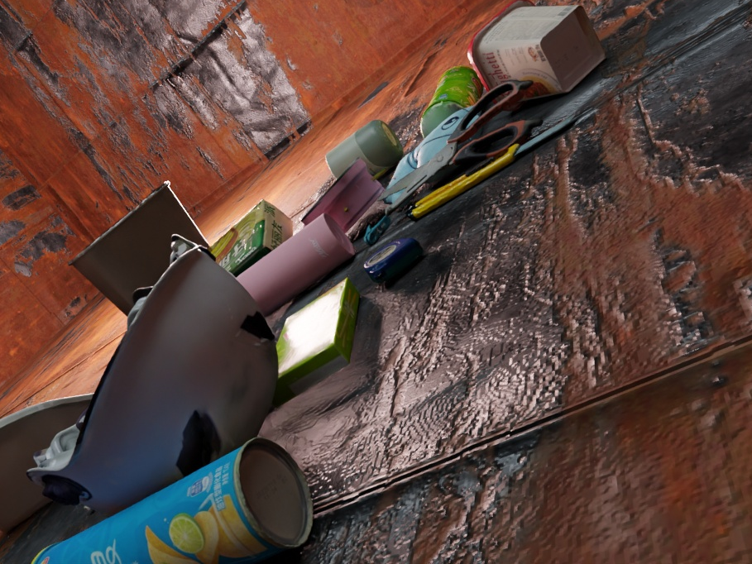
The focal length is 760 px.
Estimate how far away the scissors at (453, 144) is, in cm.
89.2
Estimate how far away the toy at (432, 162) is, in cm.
97.2
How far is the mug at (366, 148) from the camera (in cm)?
125.9
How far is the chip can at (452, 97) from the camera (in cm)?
110.5
